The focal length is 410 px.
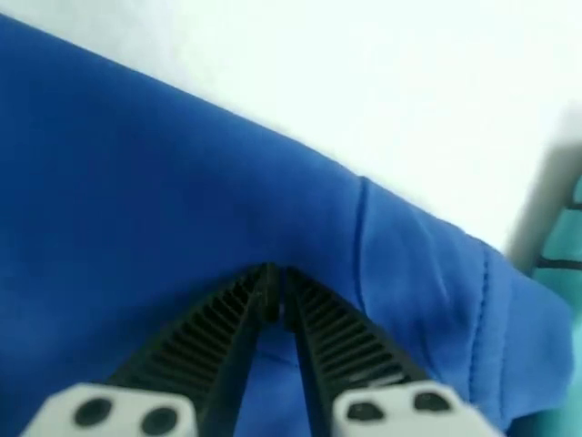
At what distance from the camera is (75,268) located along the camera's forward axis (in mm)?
124

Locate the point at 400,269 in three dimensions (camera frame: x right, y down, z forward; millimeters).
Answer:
(30, 15, 124)

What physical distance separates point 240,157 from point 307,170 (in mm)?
21

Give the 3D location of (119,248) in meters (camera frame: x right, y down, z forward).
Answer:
(-0.055, 0.009, 0.126)

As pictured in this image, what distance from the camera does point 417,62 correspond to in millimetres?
141

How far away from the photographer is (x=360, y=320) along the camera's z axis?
101 millimetres

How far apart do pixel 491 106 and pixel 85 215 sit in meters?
0.138

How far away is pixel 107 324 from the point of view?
0.125 metres

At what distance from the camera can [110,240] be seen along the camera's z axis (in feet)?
0.412

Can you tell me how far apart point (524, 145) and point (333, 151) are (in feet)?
0.223

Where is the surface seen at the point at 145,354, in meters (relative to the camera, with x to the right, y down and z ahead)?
(-0.034, 0.029, 0.089)

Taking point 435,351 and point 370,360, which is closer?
point 370,360

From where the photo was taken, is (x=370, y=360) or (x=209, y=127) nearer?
(x=370, y=360)

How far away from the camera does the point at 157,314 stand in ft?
0.415

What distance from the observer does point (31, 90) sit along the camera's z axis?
4.83 inches

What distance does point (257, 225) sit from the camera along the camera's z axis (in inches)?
5.08

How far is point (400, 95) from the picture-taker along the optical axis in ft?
0.459

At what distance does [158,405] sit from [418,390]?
0.048 m

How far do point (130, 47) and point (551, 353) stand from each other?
156mm

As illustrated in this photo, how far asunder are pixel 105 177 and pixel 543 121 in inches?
5.85

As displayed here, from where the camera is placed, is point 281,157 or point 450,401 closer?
point 450,401
